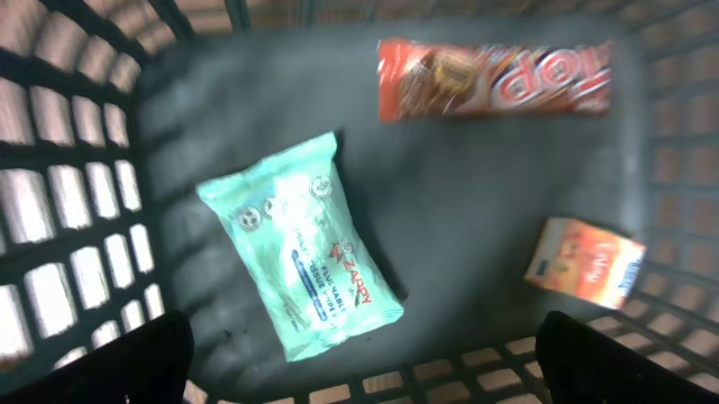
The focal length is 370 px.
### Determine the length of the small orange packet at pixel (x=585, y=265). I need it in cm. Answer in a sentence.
Measured along its longest side, the small orange packet at pixel (x=585, y=265) is about 7.3 cm.

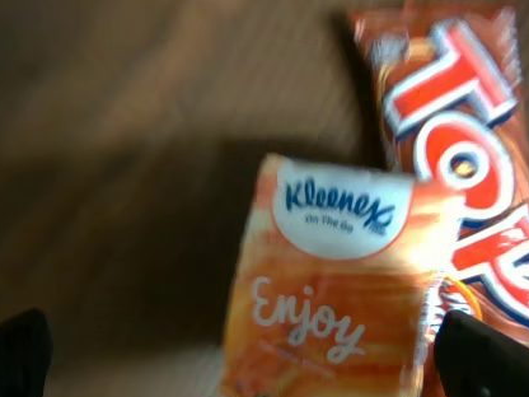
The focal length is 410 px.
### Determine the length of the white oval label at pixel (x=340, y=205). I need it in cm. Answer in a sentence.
Measured along its longest side, the white oval label at pixel (x=340, y=205) is about 3.3 cm.

